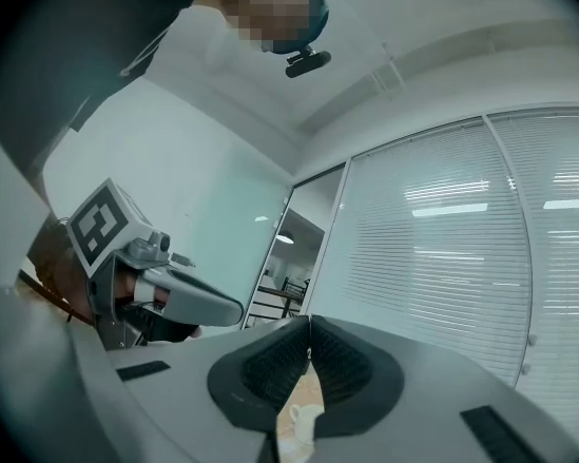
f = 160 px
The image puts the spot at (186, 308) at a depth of 0.12m.
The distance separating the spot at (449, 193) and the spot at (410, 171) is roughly 0.31m.
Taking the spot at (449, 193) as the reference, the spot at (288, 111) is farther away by 1.64m.
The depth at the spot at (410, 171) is 0.80m.
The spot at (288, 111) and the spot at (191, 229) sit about 2.22m from each other.
